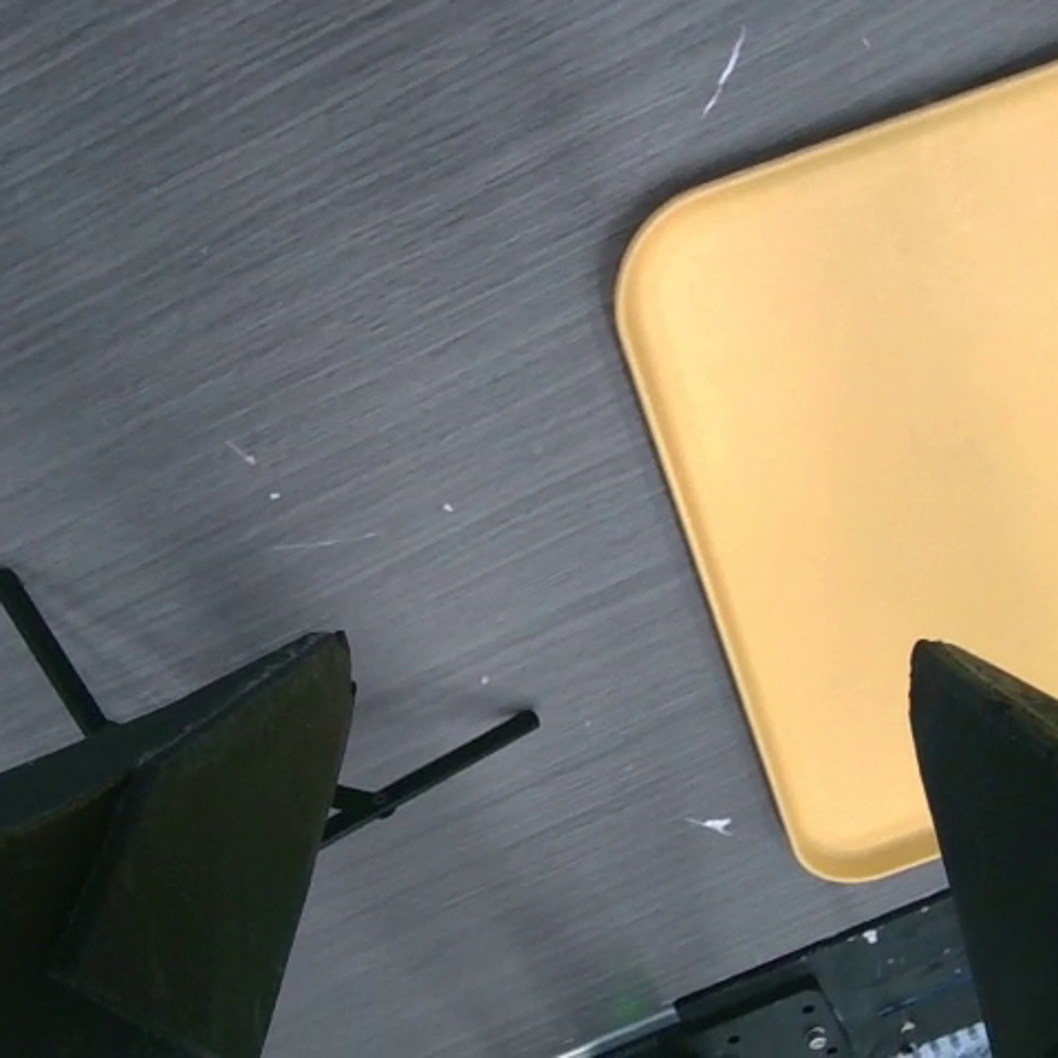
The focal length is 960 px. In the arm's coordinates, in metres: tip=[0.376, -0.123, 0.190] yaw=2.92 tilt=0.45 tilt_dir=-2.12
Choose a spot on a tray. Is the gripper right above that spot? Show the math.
Tray: pixel (957, 318)
Going straight down, the gripper lands at: (552, 357)
Gap right in the image ≈ 0.134 m
Gap up in the image ≈ 0.009 m
Image right, in the arm's axes = (cos(yaw), sin(yaw)) = (cos(2.92), sin(2.92)) = (-0.976, 0.220)
Image up, in the arm's axes = (-sin(yaw), cos(yaw)) = (-0.220, -0.976)
Move = gap right · image right + gap up · image up = 0.134 · (-0.976, 0.220) + 0.009 · (-0.220, -0.976) = (-0.133, 0.021) m
New position = tip + move = (0.376, -0.123) + (-0.133, 0.021) = (0.243, -0.102) m
Length of the move = √((-0.133)² + 0.021²) = 0.135 m
Lined up (within 0.02 m)? 0.135 ≥ 0.02, so no
